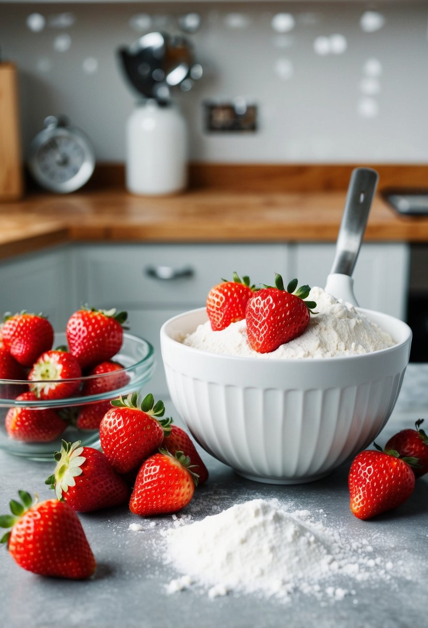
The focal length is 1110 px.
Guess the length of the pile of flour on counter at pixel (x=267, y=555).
About 0.128 meters

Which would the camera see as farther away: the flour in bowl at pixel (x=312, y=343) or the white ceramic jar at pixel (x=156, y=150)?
The white ceramic jar

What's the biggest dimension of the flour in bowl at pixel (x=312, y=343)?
About 0.129 meters

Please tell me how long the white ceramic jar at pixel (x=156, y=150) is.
About 0.148 meters

